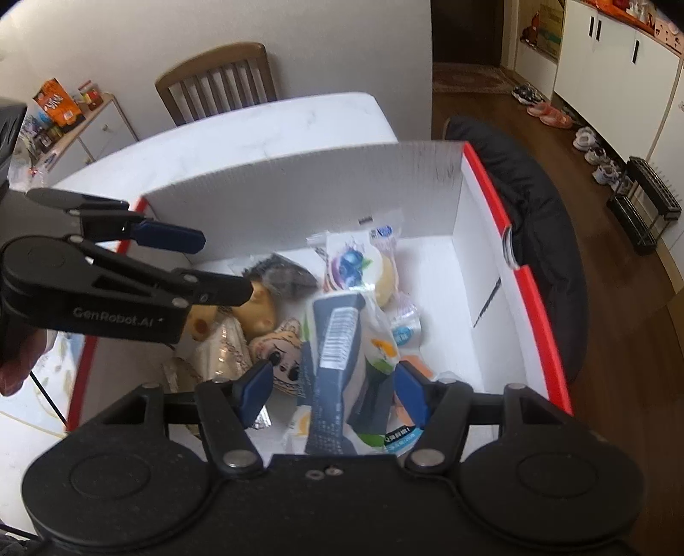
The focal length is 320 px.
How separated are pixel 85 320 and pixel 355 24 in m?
1.180

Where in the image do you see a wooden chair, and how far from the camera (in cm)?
(218, 81), 94.7 cm

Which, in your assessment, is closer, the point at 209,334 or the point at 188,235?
the point at 188,235

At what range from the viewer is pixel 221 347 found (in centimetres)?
20.9

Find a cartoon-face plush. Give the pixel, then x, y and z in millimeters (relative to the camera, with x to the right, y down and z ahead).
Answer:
[284,359], at (-36, 47, 218)

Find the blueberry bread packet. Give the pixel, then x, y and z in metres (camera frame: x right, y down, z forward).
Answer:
[355, 265], at (0.014, -0.020, 0.235)

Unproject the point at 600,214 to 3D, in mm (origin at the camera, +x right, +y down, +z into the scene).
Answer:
(1333, -398, 1152)

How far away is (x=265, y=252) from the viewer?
307 millimetres

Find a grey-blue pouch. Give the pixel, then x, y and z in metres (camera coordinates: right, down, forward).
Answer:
[338, 338], at (0.001, 0.023, 0.160)

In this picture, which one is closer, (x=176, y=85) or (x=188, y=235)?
(x=188, y=235)

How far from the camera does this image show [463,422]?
0.070 metres

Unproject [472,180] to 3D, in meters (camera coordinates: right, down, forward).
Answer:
(0.096, -0.079, 0.200)

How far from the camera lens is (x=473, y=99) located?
1.799 metres

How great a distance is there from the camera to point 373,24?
0.800 metres

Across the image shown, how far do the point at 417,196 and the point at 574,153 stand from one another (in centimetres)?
196.4

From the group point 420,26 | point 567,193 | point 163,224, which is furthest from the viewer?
point 567,193

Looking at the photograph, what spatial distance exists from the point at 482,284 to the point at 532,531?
20.1cm

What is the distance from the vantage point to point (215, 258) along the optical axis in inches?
12.28

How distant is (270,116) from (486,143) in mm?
350

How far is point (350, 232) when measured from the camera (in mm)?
250

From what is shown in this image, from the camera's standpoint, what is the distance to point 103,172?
514 millimetres
